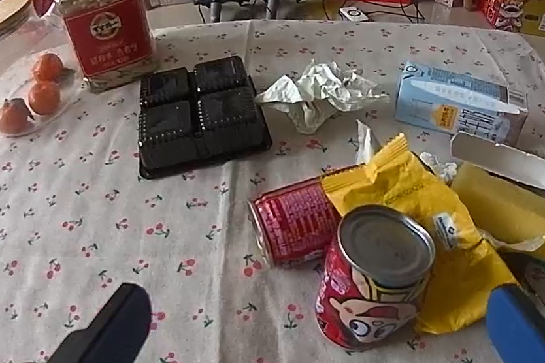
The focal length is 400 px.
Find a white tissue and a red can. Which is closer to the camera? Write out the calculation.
White tissue: pixel (325, 93), depth: about 32.4 cm
Red can: pixel (383, 254), depth: about 18.9 cm
Depths: 18.9 < 32.4
Closer to the camera: red can
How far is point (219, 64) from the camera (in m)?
0.359
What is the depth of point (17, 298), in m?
0.230
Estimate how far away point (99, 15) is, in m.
0.330
